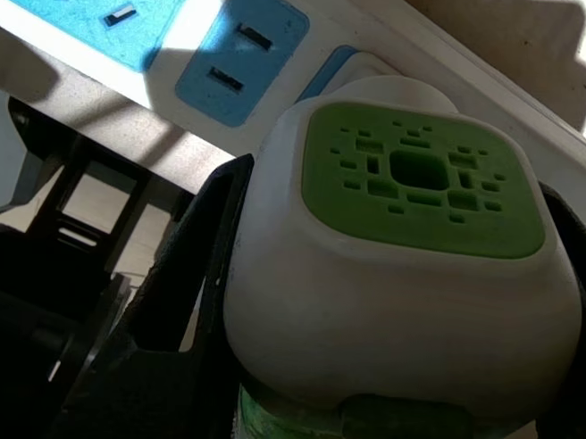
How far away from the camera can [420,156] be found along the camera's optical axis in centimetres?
8.7

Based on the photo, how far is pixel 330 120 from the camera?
91 millimetres

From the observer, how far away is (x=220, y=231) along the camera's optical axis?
97mm

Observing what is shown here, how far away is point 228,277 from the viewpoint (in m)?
0.084

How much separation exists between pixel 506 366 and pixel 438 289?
1.4 cm

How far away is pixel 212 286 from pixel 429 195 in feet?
0.111

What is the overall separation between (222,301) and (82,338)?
15.58 inches

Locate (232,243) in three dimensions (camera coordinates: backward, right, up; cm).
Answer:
(-9.1, -0.9, -0.4)

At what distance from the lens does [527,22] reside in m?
0.163

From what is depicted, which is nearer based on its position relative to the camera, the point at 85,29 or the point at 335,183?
the point at 335,183

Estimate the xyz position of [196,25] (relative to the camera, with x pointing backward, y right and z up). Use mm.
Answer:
(-129, -21, 43)

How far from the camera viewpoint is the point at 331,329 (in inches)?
2.84

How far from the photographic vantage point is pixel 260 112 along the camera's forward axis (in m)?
0.140

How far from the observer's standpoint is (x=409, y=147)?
3.45 inches

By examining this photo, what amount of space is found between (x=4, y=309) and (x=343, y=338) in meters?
0.412

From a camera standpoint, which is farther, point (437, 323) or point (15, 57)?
point (15, 57)

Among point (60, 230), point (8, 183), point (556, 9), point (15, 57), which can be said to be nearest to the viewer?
point (556, 9)

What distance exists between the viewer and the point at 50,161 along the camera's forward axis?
36.63 inches

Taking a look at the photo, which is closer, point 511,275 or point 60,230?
point 511,275

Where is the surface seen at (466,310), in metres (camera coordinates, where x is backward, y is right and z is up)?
(-0.072, 0.022, -0.012)

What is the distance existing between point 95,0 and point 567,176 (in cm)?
12.1

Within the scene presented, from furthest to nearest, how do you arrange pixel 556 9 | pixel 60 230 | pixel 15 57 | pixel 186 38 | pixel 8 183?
pixel 8 183 → pixel 60 230 → pixel 15 57 → pixel 556 9 → pixel 186 38
